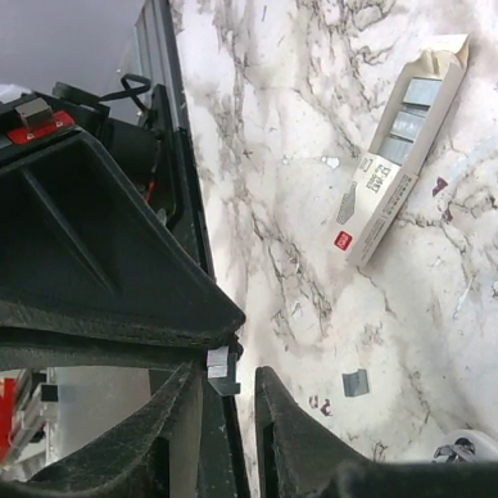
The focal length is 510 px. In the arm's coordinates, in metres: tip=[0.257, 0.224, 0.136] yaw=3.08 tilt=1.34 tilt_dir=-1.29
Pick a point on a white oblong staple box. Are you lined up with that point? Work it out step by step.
White oblong staple box: at (426, 86)
Spot straight below the gripper: (475, 400)
Gap right in the image: about 0.006 m (as if seen from straight overhead; perspective puts the point's pixel left of the landing spot)
Gap up in the image: about 0.154 m
Image right, in the arm's axes = (cos(yaw), sin(yaw)) = (cos(3.08), sin(3.08)) = (-0.998, 0.062)
Image up, in the arm's axes = (-sin(yaw), cos(yaw)) = (-0.062, -0.998)
Move = gap right * image right + gap up * image up = 0.006 * (-0.998, 0.062) + 0.154 * (-0.062, -0.998) = (-0.016, -0.153) m
Goal = tip + move = (0.257, 0.224) + (-0.016, -0.153) = (0.241, 0.071) m
Distance to move = sqrt((-0.016)^2 + (-0.153)^2) = 0.154 m
Lined up (within 0.02 m)? 0.154 >= 0.02, so no
